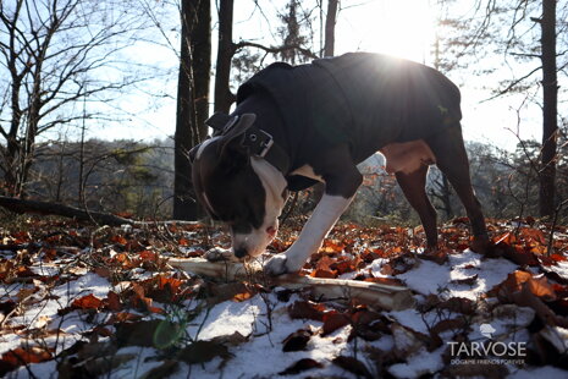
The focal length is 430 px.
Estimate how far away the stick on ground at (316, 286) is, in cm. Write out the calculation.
Edges: (168, 261), (413, 301)
Real size ≈ 40.1 cm
Apparent size = √((413 - 168)² + (301 - 261)²) = 248 px
Depth = focal length · real size / apparent size = 430 · 40.1 / 248 = 69.5 cm
